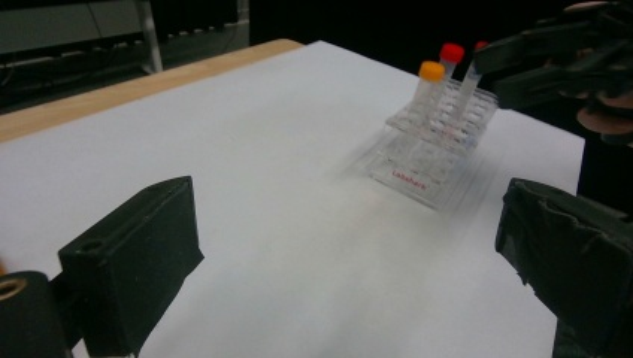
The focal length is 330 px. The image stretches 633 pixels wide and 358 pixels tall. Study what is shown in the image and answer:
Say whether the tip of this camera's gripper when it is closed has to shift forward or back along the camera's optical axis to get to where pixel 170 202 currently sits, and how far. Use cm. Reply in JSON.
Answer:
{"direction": "back", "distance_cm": 3.5}

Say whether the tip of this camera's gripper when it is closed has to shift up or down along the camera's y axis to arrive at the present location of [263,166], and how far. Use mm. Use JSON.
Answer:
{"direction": "up", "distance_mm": 22}

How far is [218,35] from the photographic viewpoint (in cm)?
240.2

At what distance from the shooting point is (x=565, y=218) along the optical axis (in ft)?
0.23

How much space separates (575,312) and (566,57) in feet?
0.92

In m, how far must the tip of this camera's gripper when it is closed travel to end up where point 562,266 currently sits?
0.06

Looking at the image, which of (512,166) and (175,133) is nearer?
(175,133)

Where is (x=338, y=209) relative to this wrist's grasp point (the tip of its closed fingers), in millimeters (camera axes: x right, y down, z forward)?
(11, 21, 200)

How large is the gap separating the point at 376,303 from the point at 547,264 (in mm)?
183

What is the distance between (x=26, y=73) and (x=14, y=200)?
1.92m

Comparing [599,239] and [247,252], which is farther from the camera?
[247,252]

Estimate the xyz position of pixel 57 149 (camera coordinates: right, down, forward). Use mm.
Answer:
(-267, -31, 331)

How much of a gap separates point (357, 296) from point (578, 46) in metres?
0.27

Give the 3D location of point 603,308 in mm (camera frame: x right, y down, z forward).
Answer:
(55, 25, 62)

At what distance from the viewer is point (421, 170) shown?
32.0 cm

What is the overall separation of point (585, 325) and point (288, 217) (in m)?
0.25

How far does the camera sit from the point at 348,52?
64.2 cm

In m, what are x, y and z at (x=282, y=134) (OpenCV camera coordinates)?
(-0.042, -0.055, 0.400)

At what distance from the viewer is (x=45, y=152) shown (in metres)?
0.33

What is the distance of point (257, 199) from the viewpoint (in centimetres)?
31.2

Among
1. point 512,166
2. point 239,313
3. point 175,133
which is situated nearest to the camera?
point 239,313

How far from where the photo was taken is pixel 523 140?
457mm

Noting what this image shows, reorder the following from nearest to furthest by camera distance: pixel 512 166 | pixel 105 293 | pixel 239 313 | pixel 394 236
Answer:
1. pixel 105 293
2. pixel 239 313
3. pixel 394 236
4. pixel 512 166

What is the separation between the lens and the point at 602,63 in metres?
0.21

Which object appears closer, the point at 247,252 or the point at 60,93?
the point at 247,252

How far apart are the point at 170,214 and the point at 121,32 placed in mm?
1901

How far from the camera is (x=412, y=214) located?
320mm
